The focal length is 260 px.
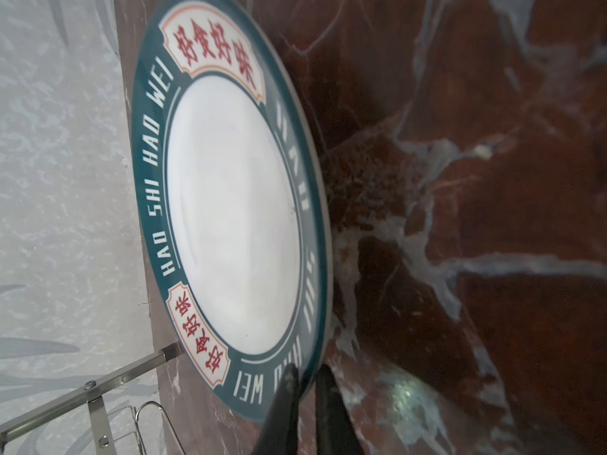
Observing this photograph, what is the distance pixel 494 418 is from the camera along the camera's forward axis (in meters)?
0.070

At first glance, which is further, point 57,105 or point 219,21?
point 57,105

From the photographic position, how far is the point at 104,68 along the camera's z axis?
30.8cm

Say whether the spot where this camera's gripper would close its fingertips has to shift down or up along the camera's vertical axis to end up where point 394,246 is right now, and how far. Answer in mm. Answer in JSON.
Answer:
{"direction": "up", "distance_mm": 45}

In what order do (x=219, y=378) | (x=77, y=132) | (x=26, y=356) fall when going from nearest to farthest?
(x=219, y=378), (x=77, y=132), (x=26, y=356)

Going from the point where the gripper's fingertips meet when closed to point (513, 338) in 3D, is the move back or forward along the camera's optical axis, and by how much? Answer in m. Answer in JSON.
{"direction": "back", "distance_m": 0.029}

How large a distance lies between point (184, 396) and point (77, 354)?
0.195 metres

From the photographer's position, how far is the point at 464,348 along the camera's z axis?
2.90 inches

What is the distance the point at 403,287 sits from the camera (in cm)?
8.5

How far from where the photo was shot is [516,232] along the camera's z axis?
0.201ft

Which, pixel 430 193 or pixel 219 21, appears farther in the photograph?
pixel 219 21

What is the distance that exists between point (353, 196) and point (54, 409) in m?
0.339

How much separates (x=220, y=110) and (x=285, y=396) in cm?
12.0

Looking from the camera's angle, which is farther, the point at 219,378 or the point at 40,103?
the point at 40,103

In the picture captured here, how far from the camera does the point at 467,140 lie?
0.066m

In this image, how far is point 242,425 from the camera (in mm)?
197

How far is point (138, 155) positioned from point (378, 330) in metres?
0.198

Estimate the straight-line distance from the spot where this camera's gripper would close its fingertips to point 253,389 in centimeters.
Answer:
4.5

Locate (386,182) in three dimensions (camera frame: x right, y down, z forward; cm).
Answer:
(2.7, -1.4, 8.3)

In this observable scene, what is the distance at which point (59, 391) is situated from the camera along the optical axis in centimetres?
37.0

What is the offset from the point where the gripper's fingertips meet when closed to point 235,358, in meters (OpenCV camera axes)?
(-0.038, 0.020, 0.053)

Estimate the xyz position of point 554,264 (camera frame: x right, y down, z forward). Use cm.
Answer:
(5.6, 0.8, 5.7)

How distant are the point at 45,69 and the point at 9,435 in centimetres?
33.4

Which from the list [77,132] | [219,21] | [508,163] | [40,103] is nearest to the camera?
[508,163]

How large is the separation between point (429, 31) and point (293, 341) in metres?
0.107

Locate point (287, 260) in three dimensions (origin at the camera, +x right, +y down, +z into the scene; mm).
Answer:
(-7, 14, 113)

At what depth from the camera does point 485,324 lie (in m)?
0.069
